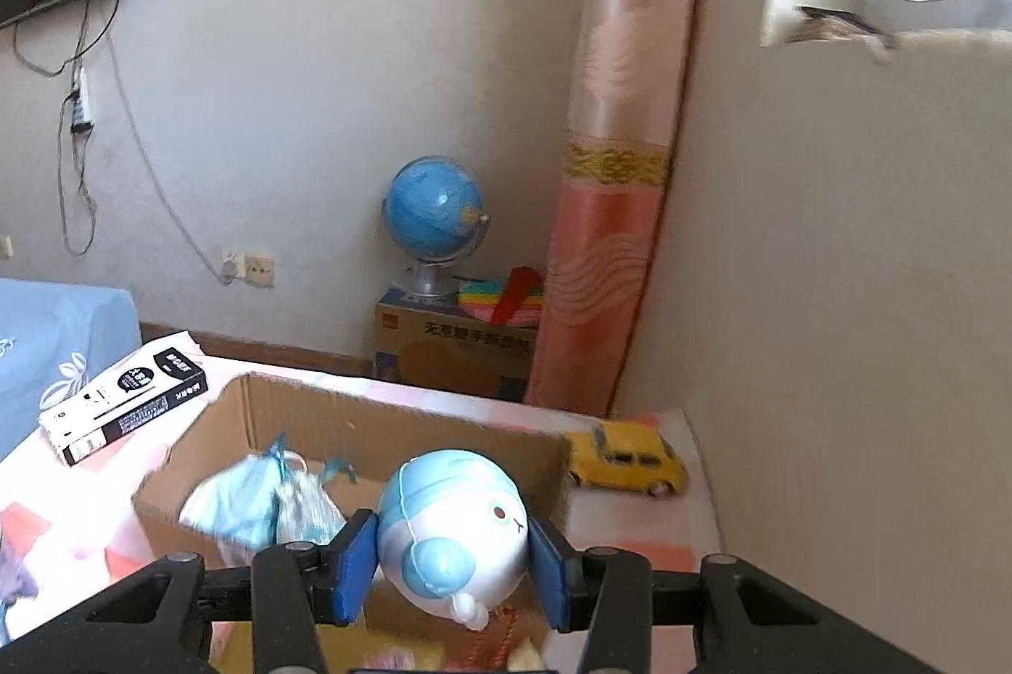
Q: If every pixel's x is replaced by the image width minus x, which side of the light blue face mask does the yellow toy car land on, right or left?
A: left
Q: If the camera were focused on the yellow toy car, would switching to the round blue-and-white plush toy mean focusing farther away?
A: no
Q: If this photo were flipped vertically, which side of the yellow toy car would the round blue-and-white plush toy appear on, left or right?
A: left
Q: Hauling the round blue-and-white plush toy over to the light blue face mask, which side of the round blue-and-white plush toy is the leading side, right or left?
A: left
